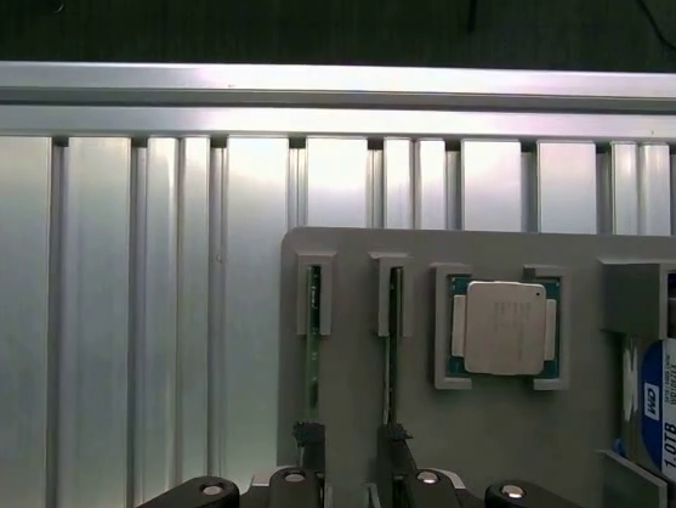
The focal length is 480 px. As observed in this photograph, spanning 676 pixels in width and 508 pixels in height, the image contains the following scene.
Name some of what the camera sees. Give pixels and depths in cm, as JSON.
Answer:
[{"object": "gray tray", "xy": [486, 450], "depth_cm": 23.3}, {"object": "ram stick", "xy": [314, 362], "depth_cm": 21.5}, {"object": "processor chip", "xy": [506, 327], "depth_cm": 22.3}, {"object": "slatted metal table", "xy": [97, 327], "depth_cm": 23.2}]

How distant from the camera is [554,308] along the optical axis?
0.226 metres

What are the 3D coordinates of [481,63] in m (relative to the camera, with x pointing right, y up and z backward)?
(0.338, 0.449, -1.136)

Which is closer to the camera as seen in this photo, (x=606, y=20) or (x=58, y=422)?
(x=58, y=422)

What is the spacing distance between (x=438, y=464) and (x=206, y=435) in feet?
0.376

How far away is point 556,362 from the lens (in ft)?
0.747

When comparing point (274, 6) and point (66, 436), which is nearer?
point (66, 436)

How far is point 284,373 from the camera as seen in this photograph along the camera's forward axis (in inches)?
9.16

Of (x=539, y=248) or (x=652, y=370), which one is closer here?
(x=652, y=370)

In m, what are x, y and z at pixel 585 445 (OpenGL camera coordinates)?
(0.123, -0.095, -0.237)

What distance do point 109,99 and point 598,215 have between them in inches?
10.28

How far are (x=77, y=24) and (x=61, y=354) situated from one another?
1124 mm

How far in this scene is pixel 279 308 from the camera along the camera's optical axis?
0.773 ft

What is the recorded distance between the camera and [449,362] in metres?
0.224

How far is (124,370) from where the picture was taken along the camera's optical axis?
23.2 cm

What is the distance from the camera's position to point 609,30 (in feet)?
3.834

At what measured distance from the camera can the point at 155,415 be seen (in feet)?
0.762

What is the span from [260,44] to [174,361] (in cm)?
102.4
